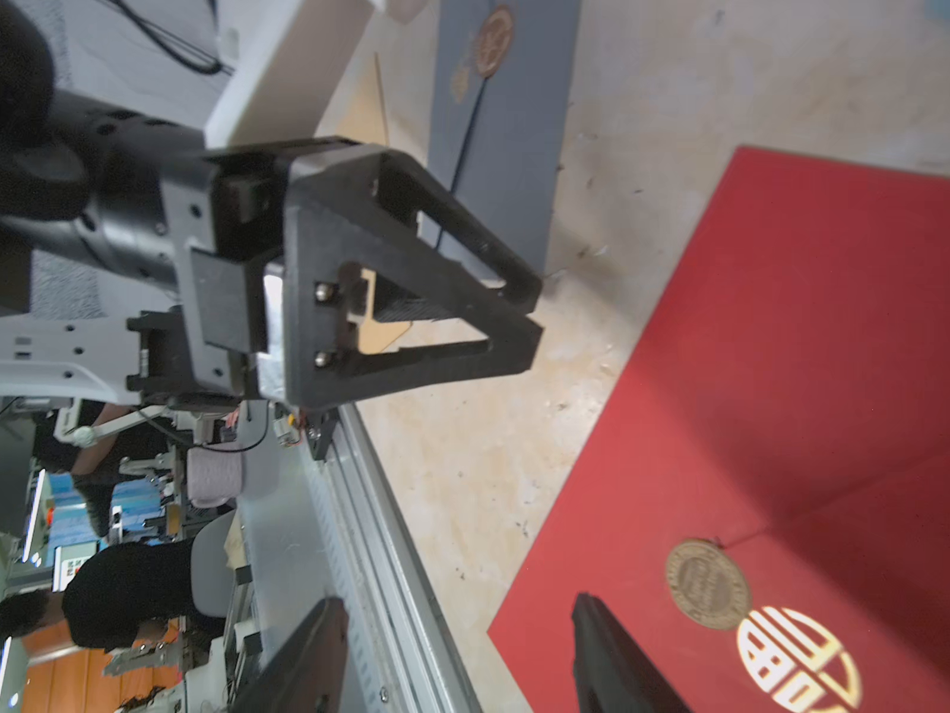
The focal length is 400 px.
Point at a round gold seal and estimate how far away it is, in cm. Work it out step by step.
Pixel: (708, 585)
Edges: (683, 612), (730, 559)
Size in pixels = √((730 - 683)² + (612 - 559)²) = 71 px
Physical size ≈ 2.3 cm
Depth = focal length × physical size / size in pixels = 400 × 2.3 / 71 = 13.0 cm
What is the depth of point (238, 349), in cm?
11.3
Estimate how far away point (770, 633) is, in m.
0.111
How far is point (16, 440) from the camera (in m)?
0.757
